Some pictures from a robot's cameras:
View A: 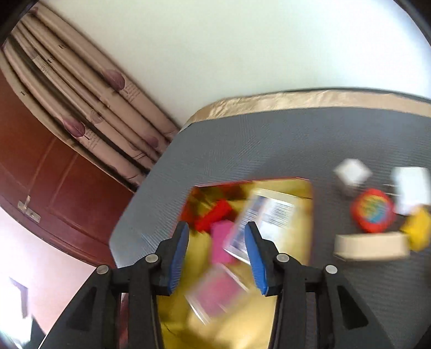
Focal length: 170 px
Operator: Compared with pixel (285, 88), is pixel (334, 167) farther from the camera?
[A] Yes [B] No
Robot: [B] No
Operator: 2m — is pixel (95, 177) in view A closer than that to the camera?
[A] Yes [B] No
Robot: [A] Yes
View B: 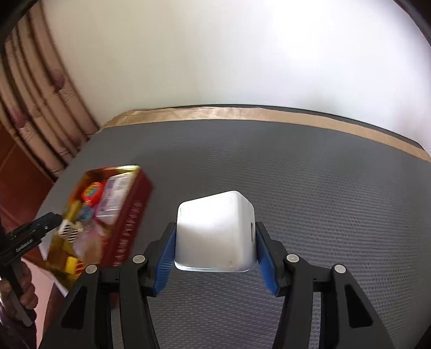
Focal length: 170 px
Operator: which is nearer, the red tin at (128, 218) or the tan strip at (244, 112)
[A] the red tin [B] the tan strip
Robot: [A] the red tin
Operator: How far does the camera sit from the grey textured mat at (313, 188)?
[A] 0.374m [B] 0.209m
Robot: [B] 0.209m
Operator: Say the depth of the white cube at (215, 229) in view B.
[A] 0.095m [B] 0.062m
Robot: [A] 0.095m
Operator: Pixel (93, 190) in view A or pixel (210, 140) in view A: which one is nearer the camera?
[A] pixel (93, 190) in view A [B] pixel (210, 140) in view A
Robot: [B] pixel (210, 140) in view A
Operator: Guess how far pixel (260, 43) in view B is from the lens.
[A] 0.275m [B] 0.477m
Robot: [A] 0.275m
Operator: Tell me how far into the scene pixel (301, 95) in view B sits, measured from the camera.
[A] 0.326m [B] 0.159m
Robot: [A] 0.326m
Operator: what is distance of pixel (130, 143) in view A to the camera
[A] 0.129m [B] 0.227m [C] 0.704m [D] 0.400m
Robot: [C] 0.704m
